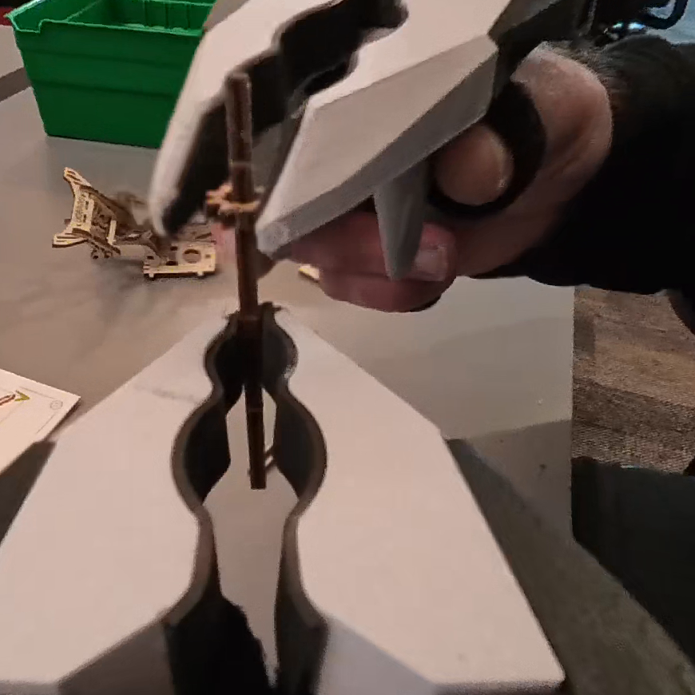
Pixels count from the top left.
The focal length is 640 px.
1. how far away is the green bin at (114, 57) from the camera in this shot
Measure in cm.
Its depth is about 52.3 cm.
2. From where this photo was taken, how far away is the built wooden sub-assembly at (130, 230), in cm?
Looks like 42.5 cm.
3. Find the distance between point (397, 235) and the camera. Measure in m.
I'd estimate 0.156 m.
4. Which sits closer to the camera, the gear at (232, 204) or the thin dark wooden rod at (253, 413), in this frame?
The gear is the nearer one.
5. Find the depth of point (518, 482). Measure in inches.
Somewhere near 12.9 in.
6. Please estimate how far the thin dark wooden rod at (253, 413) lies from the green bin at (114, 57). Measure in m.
Straight line: 0.493 m.
